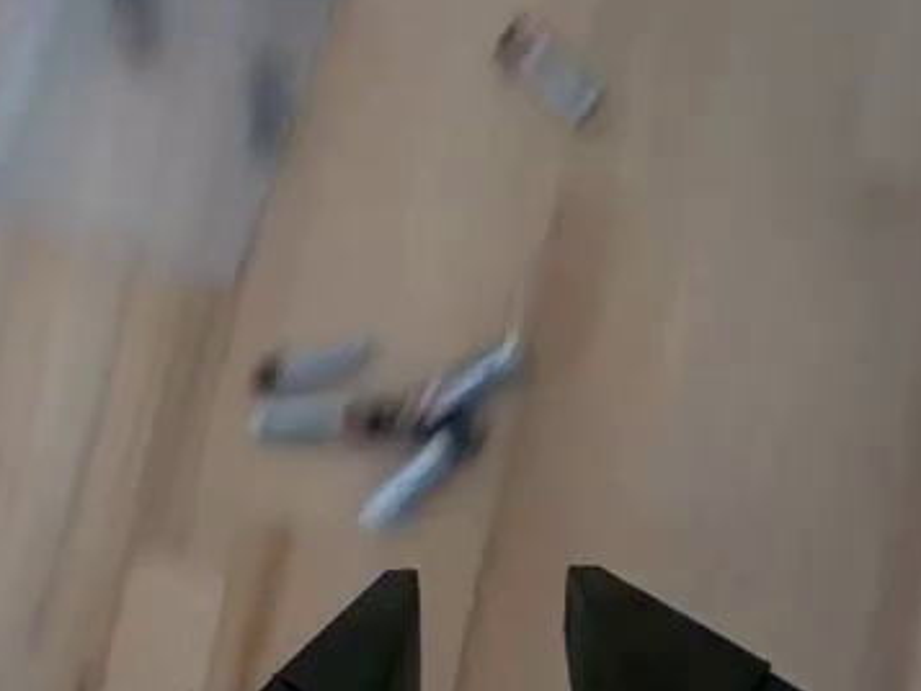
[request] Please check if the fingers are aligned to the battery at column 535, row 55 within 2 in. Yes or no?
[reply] no
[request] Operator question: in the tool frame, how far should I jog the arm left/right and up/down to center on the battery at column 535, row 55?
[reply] 1.4 in right, then 3.6 in up
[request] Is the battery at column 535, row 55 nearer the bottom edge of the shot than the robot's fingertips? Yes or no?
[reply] no
